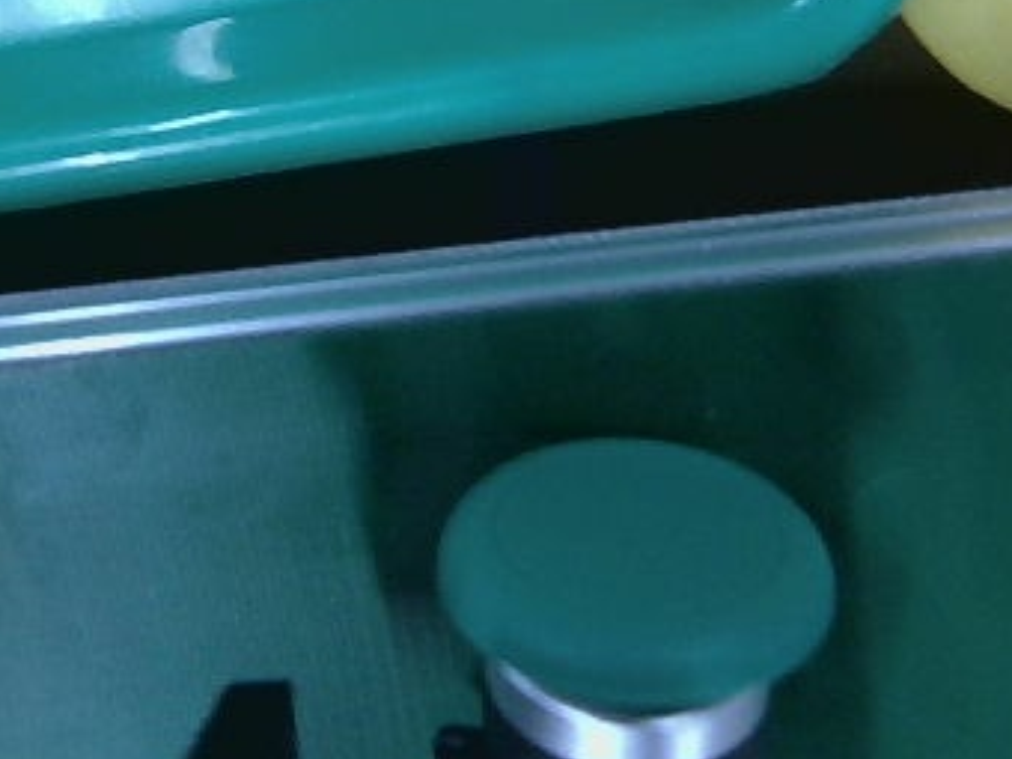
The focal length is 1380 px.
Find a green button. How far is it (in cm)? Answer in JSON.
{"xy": [644, 575], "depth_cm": 14.9}
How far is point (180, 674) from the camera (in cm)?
16.0
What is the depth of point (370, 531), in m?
0.15
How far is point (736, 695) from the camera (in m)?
0.14
